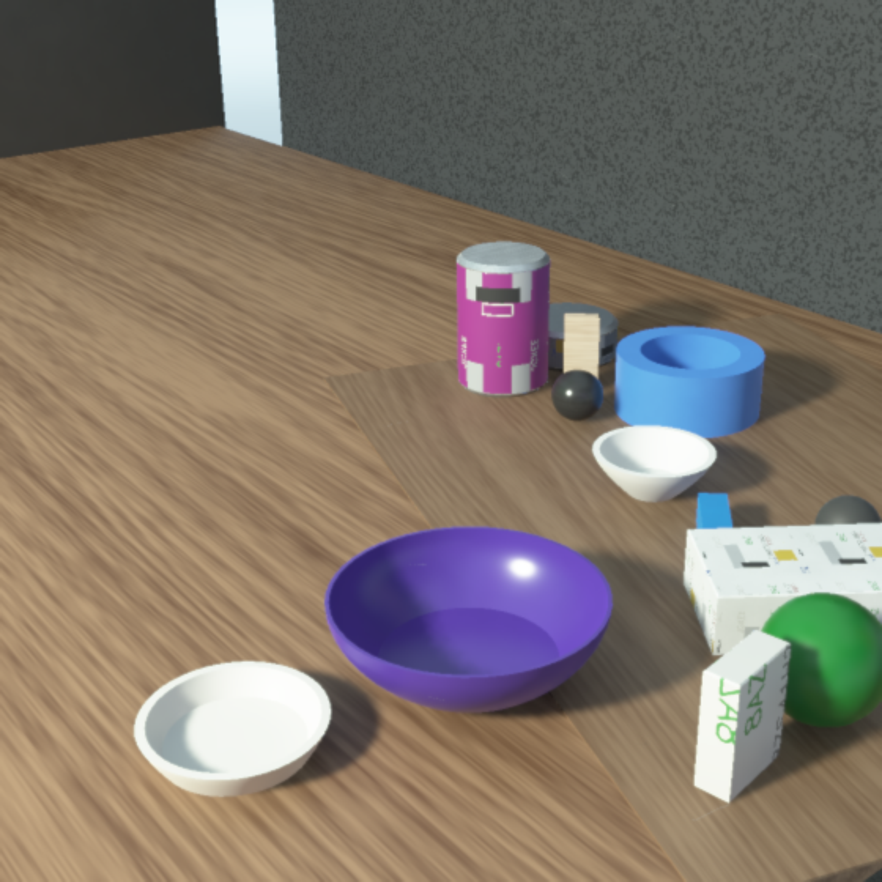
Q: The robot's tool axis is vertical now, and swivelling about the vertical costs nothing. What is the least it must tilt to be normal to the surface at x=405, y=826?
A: 0 degrees
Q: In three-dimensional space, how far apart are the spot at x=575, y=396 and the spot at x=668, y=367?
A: 7 centimeters
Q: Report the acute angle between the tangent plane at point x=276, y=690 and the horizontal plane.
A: 60 degrees
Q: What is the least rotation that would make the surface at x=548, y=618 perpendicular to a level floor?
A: 48 degrees
